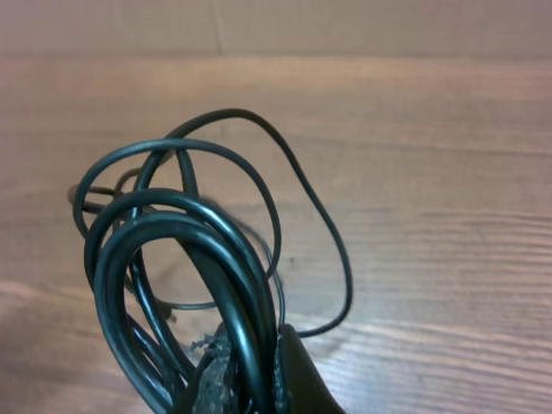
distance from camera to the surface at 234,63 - 0.544 m
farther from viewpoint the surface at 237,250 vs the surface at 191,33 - The surface at 191,33
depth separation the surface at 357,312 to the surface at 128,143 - 0.135 m
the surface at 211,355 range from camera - 0.073 m
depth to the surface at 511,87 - 0.474 m
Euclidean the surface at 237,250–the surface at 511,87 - 0.510 m
